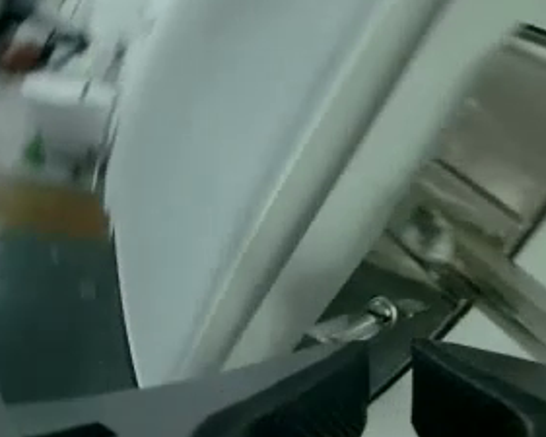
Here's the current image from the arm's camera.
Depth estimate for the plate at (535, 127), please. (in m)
around 0.122 meters
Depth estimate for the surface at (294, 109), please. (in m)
around 0.361 meters
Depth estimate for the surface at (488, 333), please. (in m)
around 0.139 meters
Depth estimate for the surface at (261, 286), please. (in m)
around 0.347 meters
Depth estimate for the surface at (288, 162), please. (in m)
around 0.348 meters
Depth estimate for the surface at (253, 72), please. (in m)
around 0.482 meters
